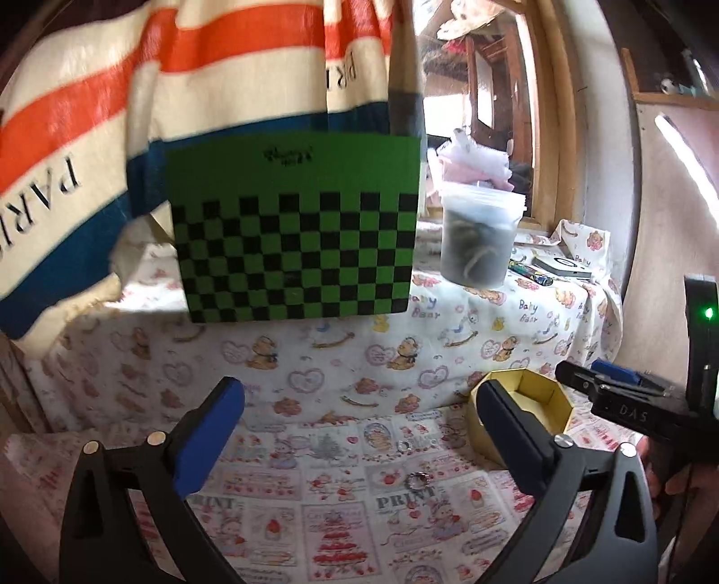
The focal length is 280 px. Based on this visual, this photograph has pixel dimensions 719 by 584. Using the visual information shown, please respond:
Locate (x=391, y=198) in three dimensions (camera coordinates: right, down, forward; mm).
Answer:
(23, -68, 175)

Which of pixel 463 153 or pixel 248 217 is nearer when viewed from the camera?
pixel 248 217

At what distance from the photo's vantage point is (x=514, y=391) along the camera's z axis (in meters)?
0.307

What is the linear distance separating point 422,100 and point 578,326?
1.174 ft

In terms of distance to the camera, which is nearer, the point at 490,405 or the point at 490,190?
the point at 490,405

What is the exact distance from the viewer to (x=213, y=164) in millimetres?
143

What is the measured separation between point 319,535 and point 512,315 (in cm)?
27.8

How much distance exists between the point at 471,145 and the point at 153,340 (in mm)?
523

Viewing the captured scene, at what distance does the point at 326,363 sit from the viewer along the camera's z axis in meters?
0.250

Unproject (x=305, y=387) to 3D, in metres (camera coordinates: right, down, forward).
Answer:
(-0.051, 0.084, 0.257)

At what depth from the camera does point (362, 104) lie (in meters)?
0.237

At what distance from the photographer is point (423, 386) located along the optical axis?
0.928 feet

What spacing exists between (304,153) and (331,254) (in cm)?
7.0

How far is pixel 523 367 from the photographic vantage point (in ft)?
1.024

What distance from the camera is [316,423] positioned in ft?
0.906

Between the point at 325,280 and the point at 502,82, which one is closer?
the point at 325,280

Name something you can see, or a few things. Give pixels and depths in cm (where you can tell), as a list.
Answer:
- green checkered box (292, 251): 18.0 cm
- striped bag (134, 90)

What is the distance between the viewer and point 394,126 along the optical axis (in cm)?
20.9
